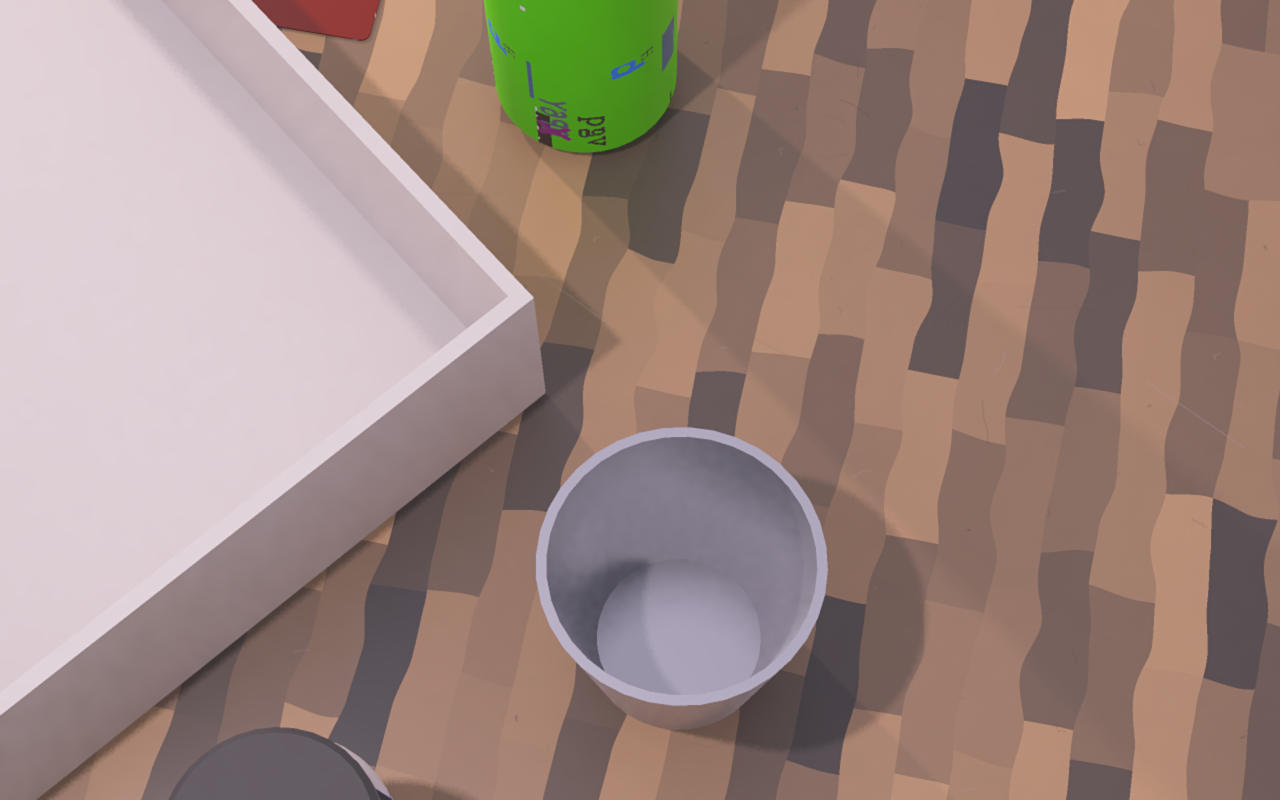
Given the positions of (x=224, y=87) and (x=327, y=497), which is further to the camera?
(x=224, y=87)

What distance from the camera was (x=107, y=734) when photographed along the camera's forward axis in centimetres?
65.2

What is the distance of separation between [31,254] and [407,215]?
0.478 feet

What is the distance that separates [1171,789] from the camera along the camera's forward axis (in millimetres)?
649

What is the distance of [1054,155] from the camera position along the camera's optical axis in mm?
736

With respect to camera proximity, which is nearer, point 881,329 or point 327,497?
point 327,497

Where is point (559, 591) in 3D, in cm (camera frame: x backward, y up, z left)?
(-60.9, -5.6, 2.4)

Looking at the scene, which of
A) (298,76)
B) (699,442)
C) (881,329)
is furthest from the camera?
(881,329)

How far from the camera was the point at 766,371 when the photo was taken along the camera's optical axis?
0.705 m

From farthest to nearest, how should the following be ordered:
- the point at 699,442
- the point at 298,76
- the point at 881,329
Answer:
the point at 881,329, the point at 298,76, the point at 699,442

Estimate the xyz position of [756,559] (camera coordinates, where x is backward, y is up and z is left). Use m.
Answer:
(-0.649, -0.050, -0.037)

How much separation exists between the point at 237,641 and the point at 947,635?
0.230 m

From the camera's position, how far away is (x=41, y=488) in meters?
0.687

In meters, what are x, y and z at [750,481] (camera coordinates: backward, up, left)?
(-0.618, -0.024, -0.033)

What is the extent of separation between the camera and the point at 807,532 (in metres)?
0.601

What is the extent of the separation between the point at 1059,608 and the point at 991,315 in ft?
0.348

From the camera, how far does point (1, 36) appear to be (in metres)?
0.754

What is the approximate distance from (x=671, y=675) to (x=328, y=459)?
133 millimetres

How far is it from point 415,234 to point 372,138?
3.9 centimetres

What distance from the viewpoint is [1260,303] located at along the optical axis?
0.713 meters

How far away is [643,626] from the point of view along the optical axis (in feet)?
2.185

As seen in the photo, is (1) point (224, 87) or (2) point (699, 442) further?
(1) point (224, 87)

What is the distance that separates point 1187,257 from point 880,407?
12.3 centimetres
